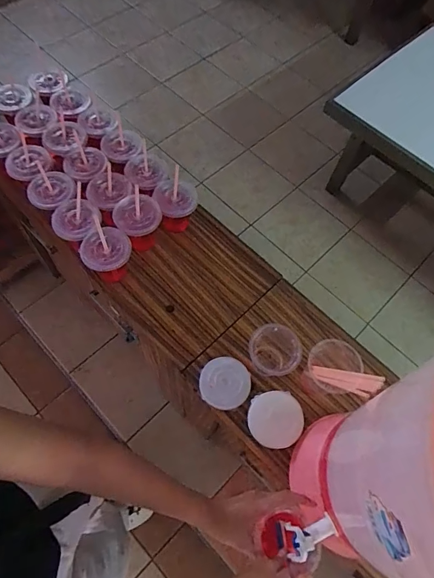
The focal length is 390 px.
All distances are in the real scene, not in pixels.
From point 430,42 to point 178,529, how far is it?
177.8 cm

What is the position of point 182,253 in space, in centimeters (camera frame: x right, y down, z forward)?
(-7.3, -7.5, 83.2)

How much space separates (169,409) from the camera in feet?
3.981

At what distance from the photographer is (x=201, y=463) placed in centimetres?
118.1

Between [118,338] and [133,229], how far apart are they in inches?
25.38

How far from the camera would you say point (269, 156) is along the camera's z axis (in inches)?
66.91

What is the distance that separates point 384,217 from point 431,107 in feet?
1.375

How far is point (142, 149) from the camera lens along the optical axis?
81.6 cm

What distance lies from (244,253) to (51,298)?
0.807m

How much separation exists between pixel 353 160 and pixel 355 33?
96.4 centimetres

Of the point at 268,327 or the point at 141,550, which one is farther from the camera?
the point at 141,550

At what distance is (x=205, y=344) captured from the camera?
75.4cm

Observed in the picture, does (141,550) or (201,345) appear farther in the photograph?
(141,550)

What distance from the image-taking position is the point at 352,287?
4.846ft

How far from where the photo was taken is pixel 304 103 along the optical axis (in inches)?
71.00

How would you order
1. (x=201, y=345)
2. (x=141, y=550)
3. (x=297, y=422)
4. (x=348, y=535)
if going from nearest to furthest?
(x=348, y=535) < (x=297, y=422) < (x=201, y=345) < (x=141, y=550)

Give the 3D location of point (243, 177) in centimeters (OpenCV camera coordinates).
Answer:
(11.4, -47.9, 166.8)

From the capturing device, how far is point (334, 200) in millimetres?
1626

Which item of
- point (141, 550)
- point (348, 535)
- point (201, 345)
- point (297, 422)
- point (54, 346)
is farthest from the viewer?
point (54, 346)

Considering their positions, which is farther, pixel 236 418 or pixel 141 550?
pixel 141 550

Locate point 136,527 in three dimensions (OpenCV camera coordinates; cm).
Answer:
(-23.8, 70.8, 116.0)

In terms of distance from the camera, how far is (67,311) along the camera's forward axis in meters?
1.344

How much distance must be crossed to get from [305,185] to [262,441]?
1.235 metres
